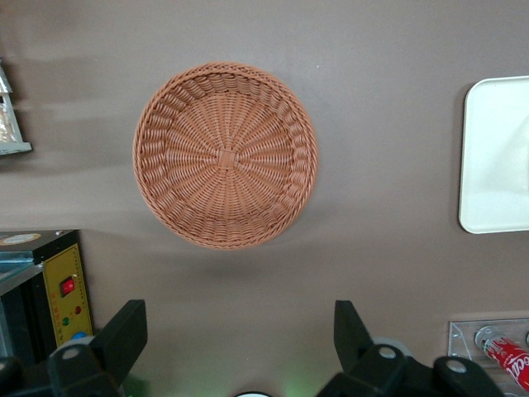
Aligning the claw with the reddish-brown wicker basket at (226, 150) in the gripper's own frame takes 5.3 centimetres to the left and 7.5 centimetres up.
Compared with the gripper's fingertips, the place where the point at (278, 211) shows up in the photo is higher.
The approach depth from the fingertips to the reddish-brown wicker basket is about 39.9 centimetres.
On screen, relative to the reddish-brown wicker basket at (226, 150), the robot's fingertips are lower.
